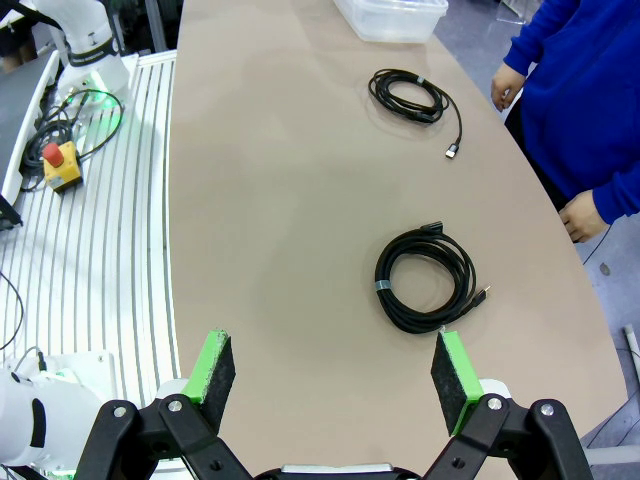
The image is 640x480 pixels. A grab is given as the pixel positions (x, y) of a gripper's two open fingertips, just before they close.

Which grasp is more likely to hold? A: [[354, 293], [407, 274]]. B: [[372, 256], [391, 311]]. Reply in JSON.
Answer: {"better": "A", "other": "finger_hits_object"}

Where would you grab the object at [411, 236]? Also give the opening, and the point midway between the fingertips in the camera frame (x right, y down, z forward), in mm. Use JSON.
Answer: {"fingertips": [[381, 230], [410, 274]], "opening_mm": 70, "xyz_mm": [93, 3, 450]}

